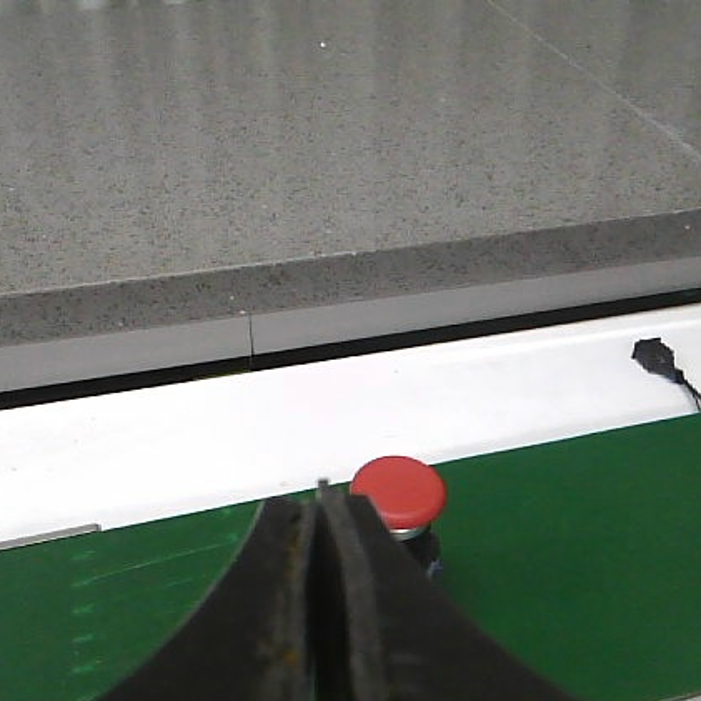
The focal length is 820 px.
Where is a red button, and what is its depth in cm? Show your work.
Location: (397, 498)
Edges: (373, 460), (433, 520)
Size in the image = √((433 − 373)² + (520 − 460)²) = 85 px
Actual size ≈ 3.8 cm
Depth = focal length × actual size / size in the image = 820 × 3.8 / 85 = 36.7 cm
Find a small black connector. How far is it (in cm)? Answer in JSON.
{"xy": [655, 353], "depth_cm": 60.8}
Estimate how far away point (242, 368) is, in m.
0.621
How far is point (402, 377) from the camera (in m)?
0.607
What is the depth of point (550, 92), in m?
0.774
